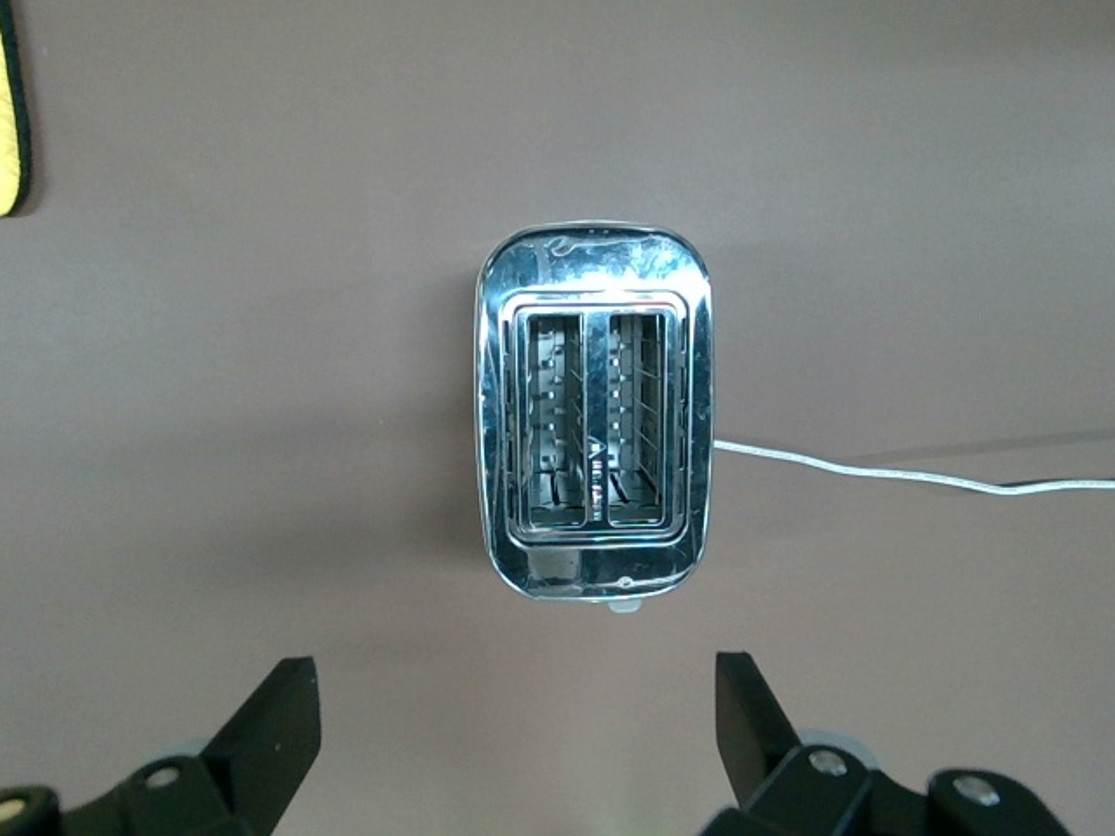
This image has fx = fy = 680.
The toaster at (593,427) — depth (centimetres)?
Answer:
43.7 centimetres
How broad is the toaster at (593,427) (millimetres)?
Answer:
153 millimetres
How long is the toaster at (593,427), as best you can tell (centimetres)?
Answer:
24.7 centimetres
